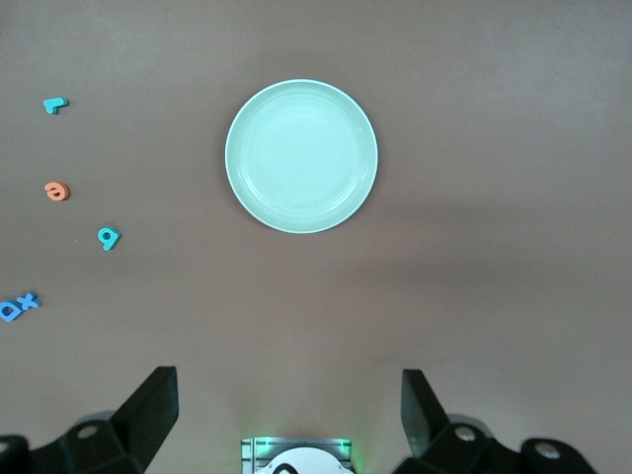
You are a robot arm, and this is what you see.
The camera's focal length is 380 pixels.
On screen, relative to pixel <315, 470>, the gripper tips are higher.
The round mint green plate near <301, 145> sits 15.5in from the gripper's fingertips.
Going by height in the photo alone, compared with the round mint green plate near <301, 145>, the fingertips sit lower.
